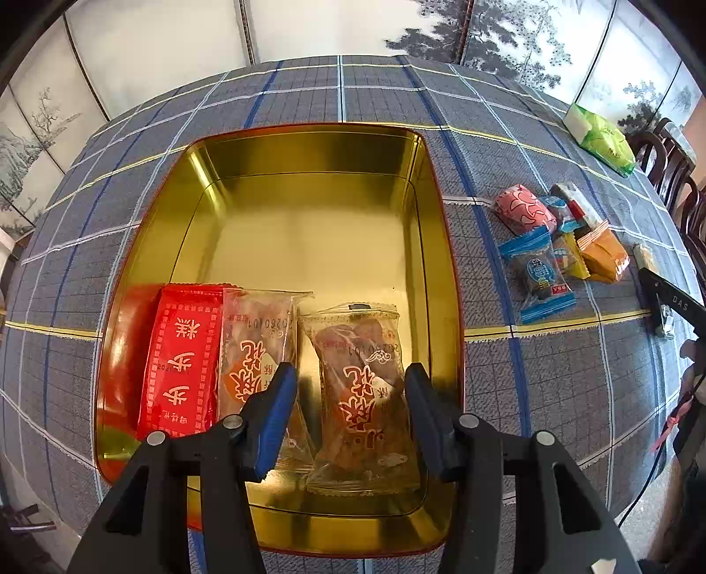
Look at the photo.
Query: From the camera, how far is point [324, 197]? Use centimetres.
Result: 19.2 centimetres
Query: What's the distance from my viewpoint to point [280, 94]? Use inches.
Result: 10.6 inches
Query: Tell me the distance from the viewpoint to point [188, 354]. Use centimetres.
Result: 13.2 centimetres
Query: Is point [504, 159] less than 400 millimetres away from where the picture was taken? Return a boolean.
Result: true
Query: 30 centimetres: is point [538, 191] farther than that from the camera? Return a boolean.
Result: false
